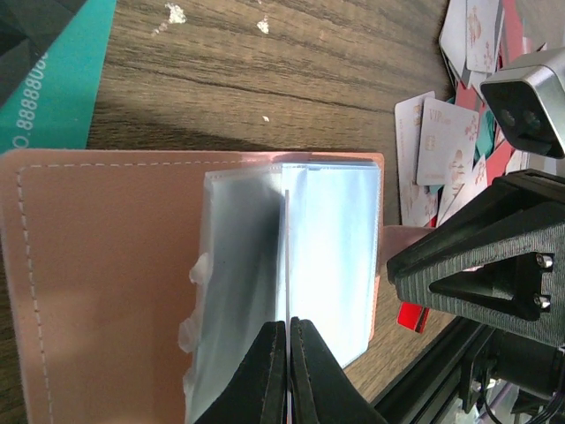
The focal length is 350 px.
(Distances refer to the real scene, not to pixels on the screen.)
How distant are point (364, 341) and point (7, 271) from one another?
0.15 metres

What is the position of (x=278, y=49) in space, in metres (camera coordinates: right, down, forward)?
(-0.003, -0.059, 0.123)

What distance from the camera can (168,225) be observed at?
9.1 cm

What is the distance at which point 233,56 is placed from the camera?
11.0 centimetres

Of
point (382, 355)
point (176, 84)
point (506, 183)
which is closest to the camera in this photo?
point (176, 84)

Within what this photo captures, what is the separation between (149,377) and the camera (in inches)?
3.70

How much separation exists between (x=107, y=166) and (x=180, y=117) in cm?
3.0

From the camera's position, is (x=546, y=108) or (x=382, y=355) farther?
(x=382, y=355)

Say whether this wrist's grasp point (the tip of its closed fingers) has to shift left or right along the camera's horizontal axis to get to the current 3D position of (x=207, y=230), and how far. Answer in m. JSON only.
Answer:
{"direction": "left", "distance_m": 0.023}

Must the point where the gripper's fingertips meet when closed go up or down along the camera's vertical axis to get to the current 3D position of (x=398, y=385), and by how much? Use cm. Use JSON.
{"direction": "down", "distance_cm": 9.6}

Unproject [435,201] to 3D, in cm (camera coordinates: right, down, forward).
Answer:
(10.6, -0.9, 24.5)

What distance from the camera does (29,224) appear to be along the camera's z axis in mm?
69

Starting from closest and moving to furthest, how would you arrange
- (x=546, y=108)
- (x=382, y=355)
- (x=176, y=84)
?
(x=176, y=84), (x=546, y=108), (x=382, y=355)

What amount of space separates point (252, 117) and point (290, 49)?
0.102ft

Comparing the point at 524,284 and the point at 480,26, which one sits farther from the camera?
the point at 480,26

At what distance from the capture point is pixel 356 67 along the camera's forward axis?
0.16 metres

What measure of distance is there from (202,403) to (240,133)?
0.277 feet

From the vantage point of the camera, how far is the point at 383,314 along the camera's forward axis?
0.701 ft

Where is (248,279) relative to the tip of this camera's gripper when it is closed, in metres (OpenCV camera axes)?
(-0.013, -0.014, 0.016)

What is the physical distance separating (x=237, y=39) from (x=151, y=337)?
0.09 meters

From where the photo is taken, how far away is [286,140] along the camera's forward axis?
0.13 m

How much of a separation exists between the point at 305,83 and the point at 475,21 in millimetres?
187

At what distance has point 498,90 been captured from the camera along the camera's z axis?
6.47 inches

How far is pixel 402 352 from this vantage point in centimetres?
24.4

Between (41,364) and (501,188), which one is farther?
(501,188)

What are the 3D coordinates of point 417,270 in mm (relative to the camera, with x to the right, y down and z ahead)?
(64, 27, 169)

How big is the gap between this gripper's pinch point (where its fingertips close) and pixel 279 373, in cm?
3.0
